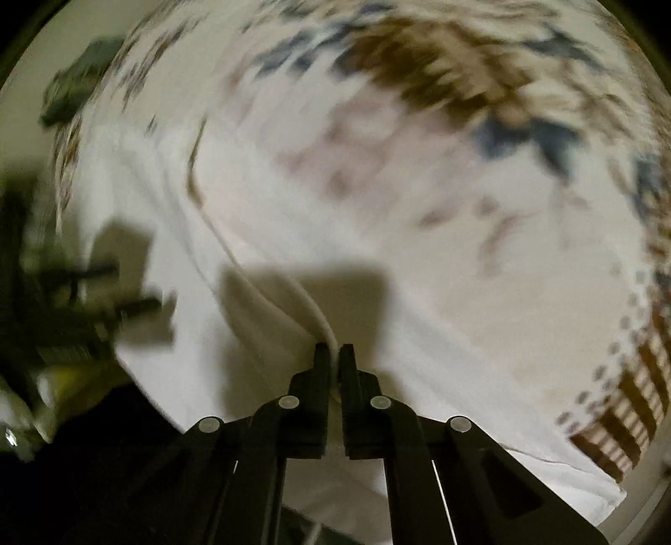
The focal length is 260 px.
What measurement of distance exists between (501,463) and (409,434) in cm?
2.7

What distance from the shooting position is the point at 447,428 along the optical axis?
6.1 centimetres

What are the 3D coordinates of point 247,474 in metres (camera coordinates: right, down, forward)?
(-0.019, 0.042, 0.043)

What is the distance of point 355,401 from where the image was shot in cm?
7.9

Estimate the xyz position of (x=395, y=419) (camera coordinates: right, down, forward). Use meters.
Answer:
(0.017, 0.039, 0.065)

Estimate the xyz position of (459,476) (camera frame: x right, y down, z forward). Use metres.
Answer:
(0.031, 0.047, 0.045)

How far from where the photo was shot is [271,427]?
0.204 ft

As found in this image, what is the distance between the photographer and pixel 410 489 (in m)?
0.04

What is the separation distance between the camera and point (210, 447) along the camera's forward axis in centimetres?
5.2

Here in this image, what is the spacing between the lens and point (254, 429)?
0.201 ft

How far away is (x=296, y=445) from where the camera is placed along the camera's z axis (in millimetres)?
60

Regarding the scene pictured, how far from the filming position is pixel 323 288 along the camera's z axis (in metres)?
0.14

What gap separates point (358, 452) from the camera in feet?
0.19
